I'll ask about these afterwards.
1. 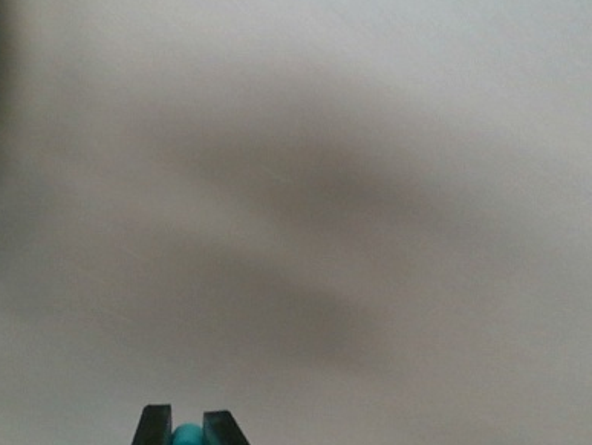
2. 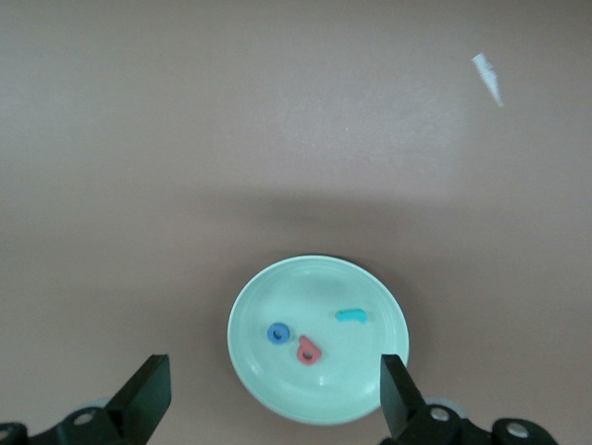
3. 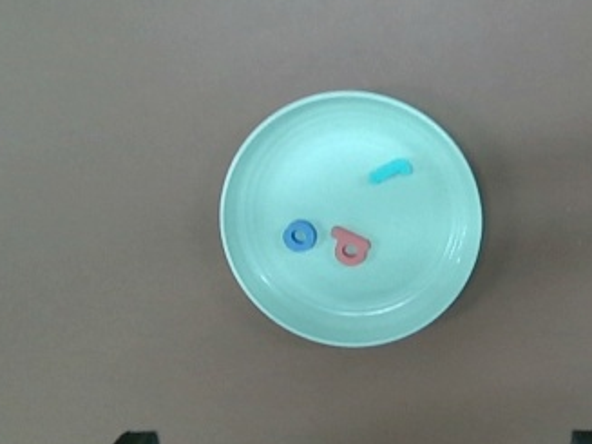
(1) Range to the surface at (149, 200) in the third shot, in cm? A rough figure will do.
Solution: 58 centimeters
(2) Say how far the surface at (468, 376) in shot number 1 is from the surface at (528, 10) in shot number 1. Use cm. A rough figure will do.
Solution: 13 centimeters
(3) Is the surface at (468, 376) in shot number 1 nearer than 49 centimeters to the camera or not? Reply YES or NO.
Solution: YES
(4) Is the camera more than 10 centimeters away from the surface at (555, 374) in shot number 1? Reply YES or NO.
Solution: YES
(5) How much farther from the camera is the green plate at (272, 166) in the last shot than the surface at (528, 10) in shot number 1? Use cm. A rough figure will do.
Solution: 36 centimeters
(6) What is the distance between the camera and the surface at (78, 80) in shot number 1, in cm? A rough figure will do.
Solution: 21 centimeters
